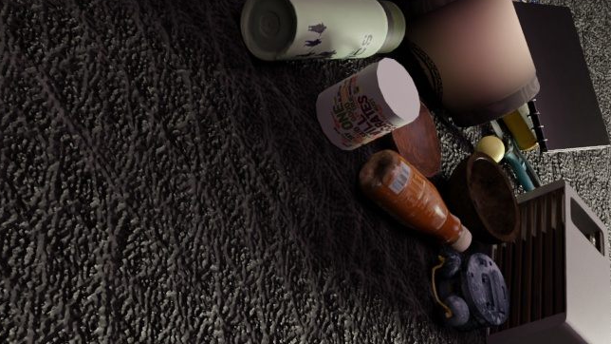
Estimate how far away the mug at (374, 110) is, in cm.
97.8
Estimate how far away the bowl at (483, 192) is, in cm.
112.1
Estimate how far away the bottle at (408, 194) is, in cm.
100.6
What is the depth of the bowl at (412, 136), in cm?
107.6
